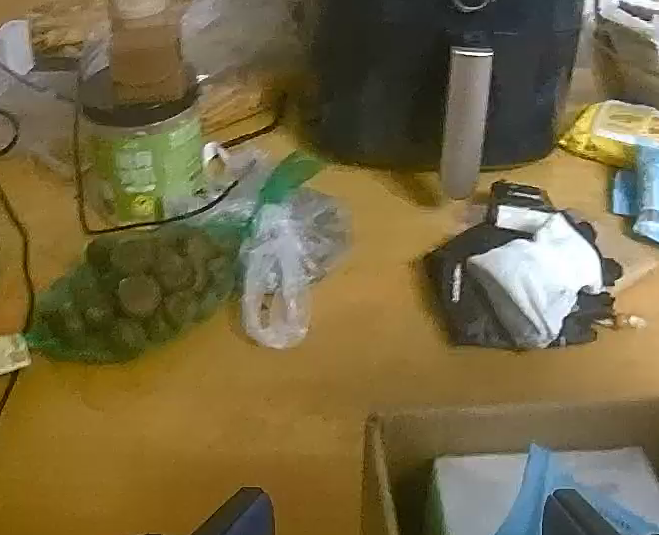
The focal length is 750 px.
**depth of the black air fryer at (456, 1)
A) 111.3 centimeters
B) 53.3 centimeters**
B

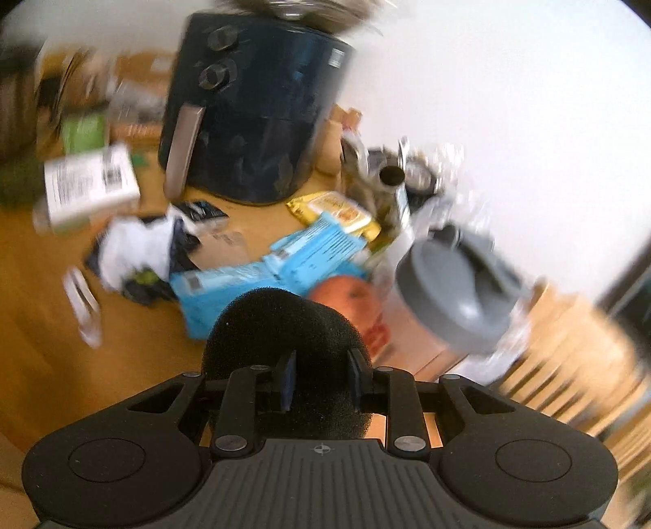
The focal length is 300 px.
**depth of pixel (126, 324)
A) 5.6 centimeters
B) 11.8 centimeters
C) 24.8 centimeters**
C

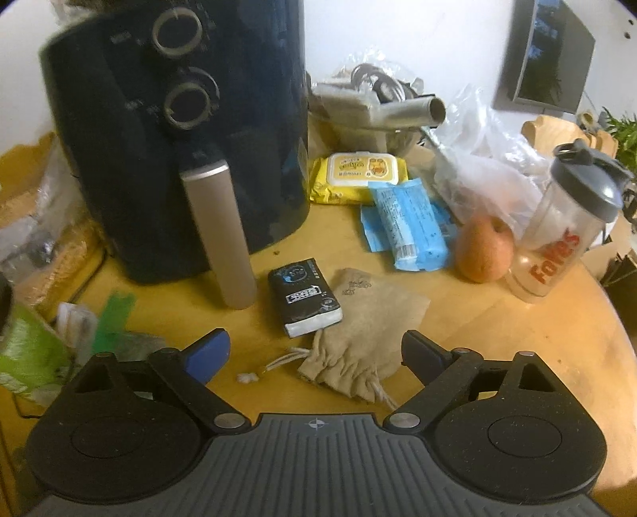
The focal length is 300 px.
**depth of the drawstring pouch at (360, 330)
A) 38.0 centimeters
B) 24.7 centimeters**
B

